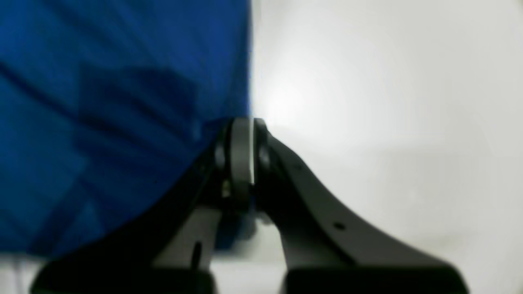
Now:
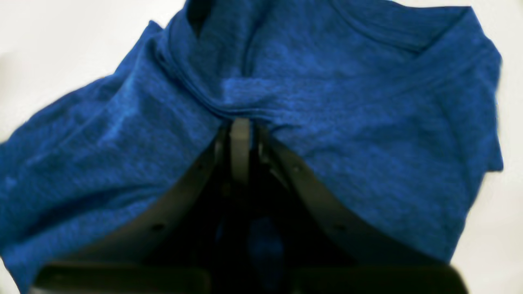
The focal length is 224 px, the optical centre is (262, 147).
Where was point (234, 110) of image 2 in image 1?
moved
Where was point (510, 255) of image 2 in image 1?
[505, 145]
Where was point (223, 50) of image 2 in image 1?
out of view
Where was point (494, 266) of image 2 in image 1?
[494, 152]
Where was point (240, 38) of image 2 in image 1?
out of view
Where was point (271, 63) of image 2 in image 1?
out of view
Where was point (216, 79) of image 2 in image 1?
out of view
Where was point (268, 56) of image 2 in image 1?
out of view
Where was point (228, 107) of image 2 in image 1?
moved
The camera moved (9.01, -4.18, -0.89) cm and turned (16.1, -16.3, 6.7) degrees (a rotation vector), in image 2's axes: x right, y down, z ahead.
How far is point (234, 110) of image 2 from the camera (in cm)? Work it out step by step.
Match in image 1: it moved, so can't triangulate
Depth ≈ 12.0 cm
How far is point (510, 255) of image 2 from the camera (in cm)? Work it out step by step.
Match in image 1: (505, 145)
Lens distortion: too large to triangulate
Depth ≈ 11.1 cm
